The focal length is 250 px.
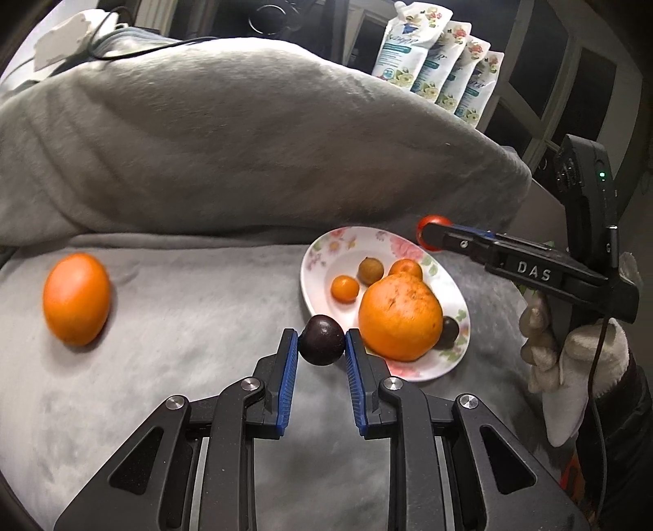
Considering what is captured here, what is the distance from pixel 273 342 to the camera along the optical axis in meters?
0.189

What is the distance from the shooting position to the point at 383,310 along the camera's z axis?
0.176m

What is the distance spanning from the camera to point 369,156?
0.220 metres

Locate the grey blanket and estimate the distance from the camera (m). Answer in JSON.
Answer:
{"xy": [183, 311], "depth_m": 0.182}

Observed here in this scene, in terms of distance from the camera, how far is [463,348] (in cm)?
19.5

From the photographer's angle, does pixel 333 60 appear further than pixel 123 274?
Yes

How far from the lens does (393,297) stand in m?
0.179

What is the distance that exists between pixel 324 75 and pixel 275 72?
0.132 feet

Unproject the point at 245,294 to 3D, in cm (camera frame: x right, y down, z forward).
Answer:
(-6.7, 2.0, 21.3)

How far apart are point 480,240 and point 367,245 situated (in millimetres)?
148

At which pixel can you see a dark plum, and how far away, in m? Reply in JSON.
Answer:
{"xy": [322, 339], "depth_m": 0.112}

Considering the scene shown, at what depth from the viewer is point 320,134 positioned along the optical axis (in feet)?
0.616

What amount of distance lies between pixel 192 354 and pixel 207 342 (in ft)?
0.051

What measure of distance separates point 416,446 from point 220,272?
0.214m

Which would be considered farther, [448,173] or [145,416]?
[448,173]

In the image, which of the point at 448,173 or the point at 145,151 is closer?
the point at 145,151

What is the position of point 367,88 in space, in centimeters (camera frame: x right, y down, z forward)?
(4.0, -16.2, 17.6)

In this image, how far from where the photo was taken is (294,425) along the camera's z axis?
14.7 centimetres

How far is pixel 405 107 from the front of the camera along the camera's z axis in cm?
19.5
